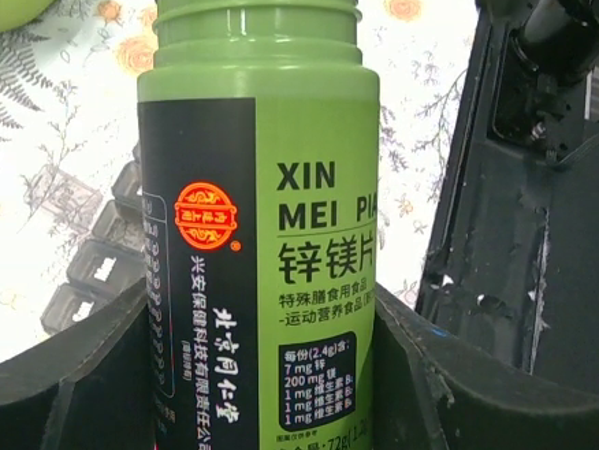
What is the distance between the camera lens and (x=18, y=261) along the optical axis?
0.310 metres

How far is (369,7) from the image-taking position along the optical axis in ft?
1.478

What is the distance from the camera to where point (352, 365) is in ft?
0.341

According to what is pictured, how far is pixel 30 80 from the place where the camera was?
1.205ft

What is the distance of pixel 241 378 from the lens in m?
0.096

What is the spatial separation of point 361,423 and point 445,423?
3.9 centimetres

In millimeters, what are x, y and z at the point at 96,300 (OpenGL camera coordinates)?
(-111, -41, -286)

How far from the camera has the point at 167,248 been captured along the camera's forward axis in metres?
0.097

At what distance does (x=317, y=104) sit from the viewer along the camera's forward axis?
0.090 meters

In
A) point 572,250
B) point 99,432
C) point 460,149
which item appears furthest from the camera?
point 460,149

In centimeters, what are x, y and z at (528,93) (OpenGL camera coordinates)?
(17.8, 10.2, -42.6)

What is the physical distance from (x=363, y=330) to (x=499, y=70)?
0.390 m

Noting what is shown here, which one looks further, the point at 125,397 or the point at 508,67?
the point at 508,67

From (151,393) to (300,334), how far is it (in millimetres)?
48

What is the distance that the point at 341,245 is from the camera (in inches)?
3.82

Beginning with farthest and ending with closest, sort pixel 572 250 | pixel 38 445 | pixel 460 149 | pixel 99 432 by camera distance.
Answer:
1. pixel 460 149
2. pixel 572 250
3. pixel 99 432
4. pixel 38 445

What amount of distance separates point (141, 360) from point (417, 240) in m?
0.273

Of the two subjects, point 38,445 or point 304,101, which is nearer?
point 38,445

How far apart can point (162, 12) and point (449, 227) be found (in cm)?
30.5

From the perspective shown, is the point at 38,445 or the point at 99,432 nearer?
the point at 38,445

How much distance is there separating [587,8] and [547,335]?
219mm

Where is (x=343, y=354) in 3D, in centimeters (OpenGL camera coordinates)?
(0.8, -2.4, -10.2)

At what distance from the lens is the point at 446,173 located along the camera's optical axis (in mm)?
388
